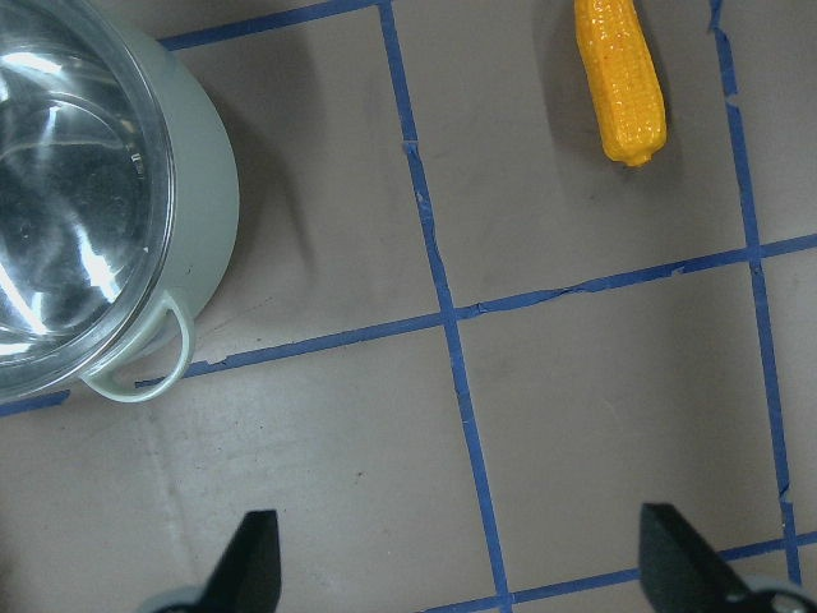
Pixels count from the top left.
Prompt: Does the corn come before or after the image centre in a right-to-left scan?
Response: before

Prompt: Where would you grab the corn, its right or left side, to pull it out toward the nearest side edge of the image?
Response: right

